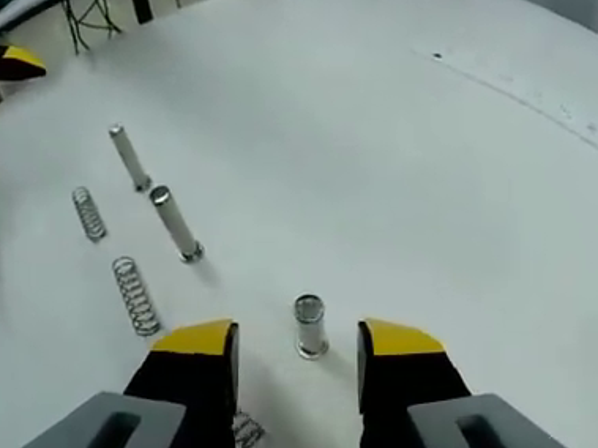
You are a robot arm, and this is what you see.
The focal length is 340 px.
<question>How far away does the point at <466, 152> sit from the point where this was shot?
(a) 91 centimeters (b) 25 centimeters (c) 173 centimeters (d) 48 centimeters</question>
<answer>b</answer>
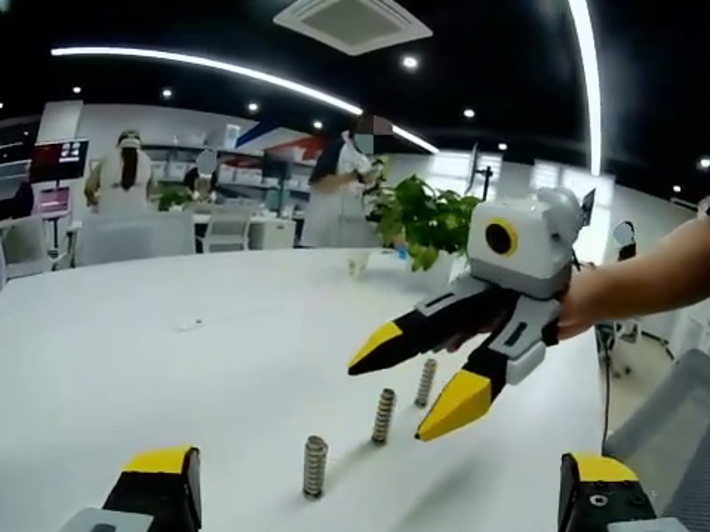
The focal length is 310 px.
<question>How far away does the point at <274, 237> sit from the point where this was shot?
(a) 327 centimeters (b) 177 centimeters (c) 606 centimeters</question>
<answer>a</answer>
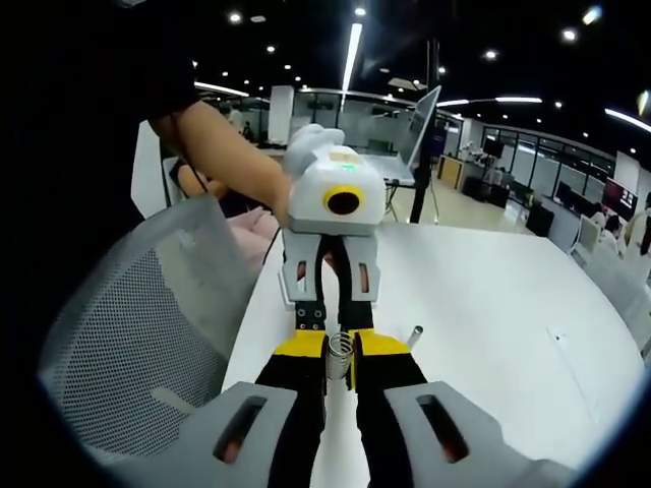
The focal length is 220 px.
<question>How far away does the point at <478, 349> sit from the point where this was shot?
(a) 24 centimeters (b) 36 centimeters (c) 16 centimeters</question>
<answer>a</answer>
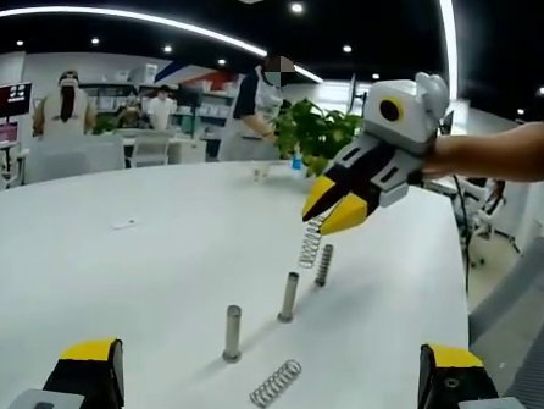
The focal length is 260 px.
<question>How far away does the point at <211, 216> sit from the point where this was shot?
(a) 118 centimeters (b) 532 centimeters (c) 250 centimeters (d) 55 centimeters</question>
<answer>d</answer>
